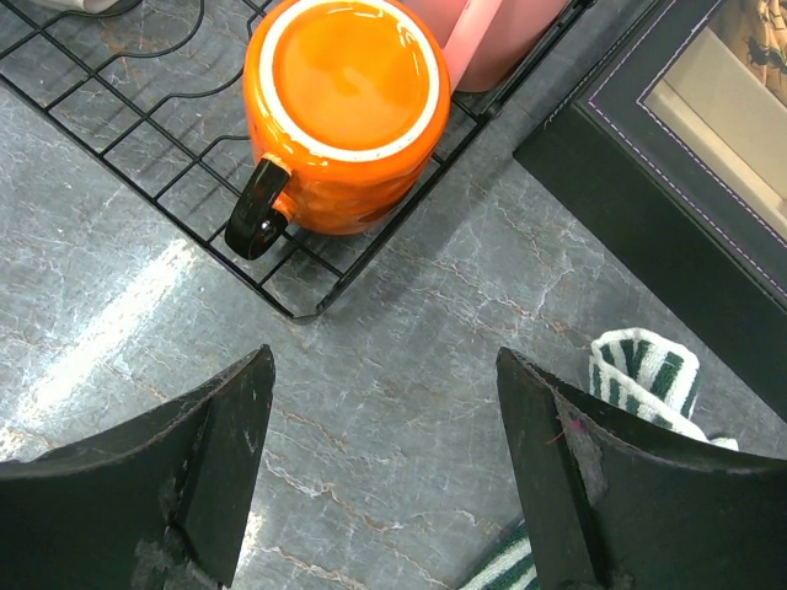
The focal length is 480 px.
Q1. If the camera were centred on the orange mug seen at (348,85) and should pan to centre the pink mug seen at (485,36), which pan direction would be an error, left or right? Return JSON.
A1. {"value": "left"}

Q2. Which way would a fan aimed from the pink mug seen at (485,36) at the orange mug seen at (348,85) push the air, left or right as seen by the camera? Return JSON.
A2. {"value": "left"}

